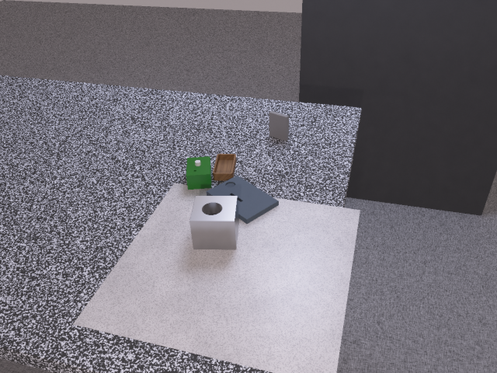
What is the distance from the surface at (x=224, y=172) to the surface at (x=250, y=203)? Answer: 0.11 m
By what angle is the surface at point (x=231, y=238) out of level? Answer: 90°
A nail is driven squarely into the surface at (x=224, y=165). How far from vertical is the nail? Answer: 0°
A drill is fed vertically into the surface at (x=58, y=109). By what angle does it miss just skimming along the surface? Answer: 90°
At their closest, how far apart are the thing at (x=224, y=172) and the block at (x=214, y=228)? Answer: 0.14 m
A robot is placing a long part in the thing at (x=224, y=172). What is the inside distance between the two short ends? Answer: 0.07 m
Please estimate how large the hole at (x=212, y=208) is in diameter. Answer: 0.04 m
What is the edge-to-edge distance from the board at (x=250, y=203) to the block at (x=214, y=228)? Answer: 0.01 m
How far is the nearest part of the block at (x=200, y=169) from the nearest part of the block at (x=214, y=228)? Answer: 0.11 m
